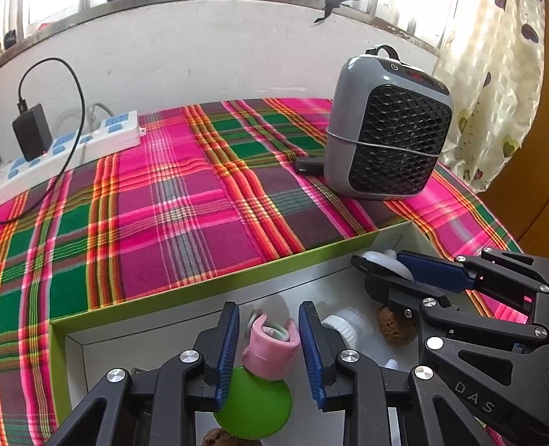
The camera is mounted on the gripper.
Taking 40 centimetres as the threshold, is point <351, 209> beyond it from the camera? no
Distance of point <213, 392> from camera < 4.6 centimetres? no
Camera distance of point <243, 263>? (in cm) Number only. 16.2
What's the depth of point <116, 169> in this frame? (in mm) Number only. 224
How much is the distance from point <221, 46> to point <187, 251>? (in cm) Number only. 37.8
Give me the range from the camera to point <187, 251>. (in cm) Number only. 16.3
